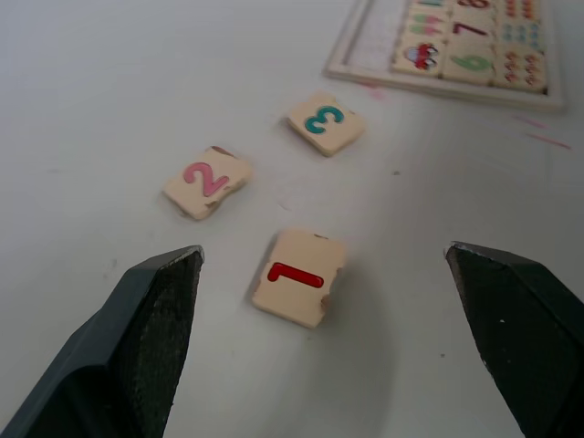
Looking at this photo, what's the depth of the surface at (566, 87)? Depth: 0.199 m.
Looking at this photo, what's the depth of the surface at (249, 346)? Depth: 0.124 m.
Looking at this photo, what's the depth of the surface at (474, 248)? Depth: 0.092 m.
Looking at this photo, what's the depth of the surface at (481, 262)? Depth: 0.085 m.
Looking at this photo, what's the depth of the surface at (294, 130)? Depth: 0.186 m.
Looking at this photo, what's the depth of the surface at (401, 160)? Depth: 0.173 m.
